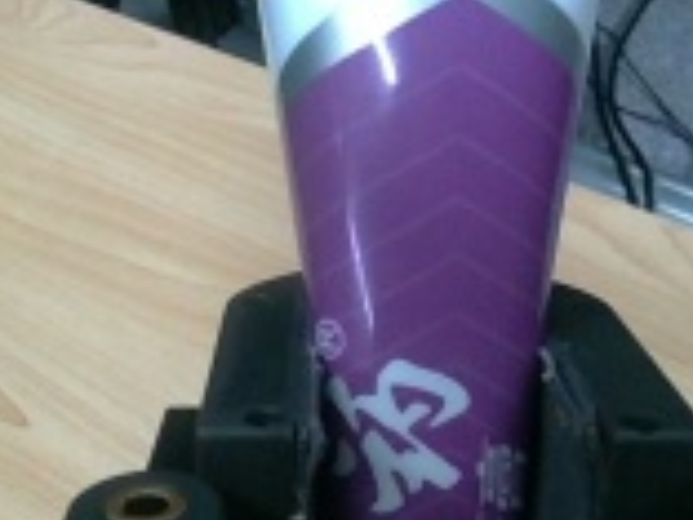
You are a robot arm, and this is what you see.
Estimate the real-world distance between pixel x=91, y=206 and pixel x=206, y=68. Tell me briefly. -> Straight-line distance, pixel x=91, y=206 to pixel x=206, y=68: 99 millimetres.
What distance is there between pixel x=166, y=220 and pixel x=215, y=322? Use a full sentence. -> The direct distance between pixel x=166, y=220 and pixel x=215, y=322 works out to 60 millimetres.
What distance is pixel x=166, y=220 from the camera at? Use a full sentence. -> The distance between the camera and pixel x=166, y=220 comes out to 384 millimetres.
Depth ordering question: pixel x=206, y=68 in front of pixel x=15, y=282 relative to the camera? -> No.
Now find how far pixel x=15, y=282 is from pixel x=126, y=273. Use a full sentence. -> The segment joining pixel x=126, y=273 and pixel x=15, y=282 has a length of 44 millimetres.
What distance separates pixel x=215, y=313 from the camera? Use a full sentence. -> Pixel x=215, y=313 sits 349 millimetres from the camera.
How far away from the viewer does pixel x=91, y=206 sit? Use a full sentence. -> Pixel x=91, y=206 sits 393 millimetres from the camera.
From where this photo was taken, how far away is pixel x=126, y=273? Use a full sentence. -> Pixel x=126, y=273 is at a depth of 366 millimetres.
